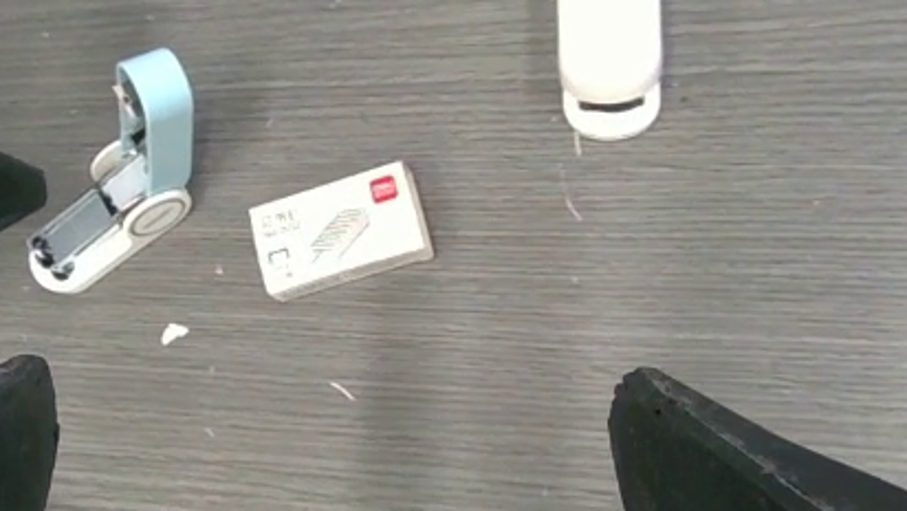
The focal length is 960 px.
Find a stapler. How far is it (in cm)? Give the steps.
Position in the image: (137, 201)
Edges: (93, 163), (188, 210)
Size in the image = sqrt((188 - 93)^2 + (210 - 163)^2) = 106 px
Real size: about 3.7 cm
Distance = focal length * real size / size in the image = 960 * 3.7 / 106 = 33.5 cm
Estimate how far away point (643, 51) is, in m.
0.257
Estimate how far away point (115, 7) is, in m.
0.361
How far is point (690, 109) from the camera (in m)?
0.299
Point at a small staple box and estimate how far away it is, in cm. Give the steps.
Position in the image: (337, 234)
Edges: (258, 255), (418, 208)
Size in the image = sqrt((418 - 258)^2 + (255 - 208)^2) = 167 px
Real size: about 5.5 cm
Distance = focal length * real size / size in the image = 960 * 5.5 / 167 = 31.6 cm
